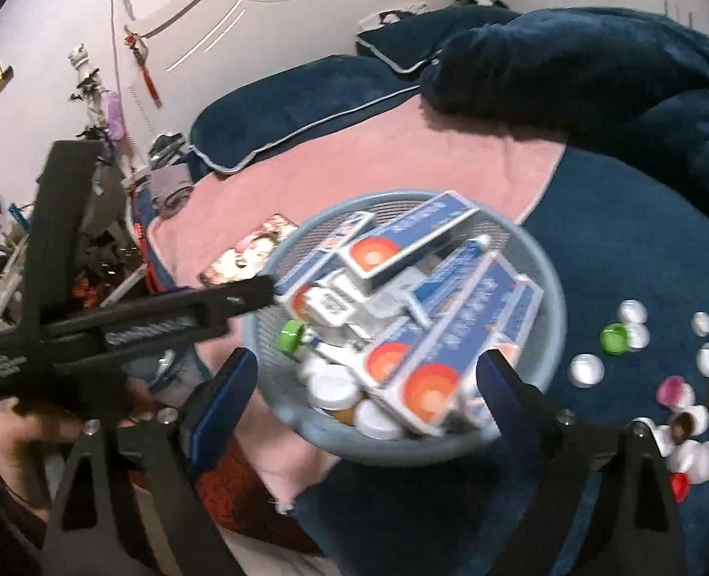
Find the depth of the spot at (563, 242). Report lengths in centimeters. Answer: 28.5 centimeters
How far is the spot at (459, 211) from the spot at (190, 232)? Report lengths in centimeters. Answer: 41.3 centimeters
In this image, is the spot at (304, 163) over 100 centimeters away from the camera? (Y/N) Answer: N
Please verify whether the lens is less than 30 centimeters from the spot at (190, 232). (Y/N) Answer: N
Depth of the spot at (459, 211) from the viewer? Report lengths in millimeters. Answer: 220 millimeters
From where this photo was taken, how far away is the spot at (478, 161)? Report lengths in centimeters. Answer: 41.6 centimeters
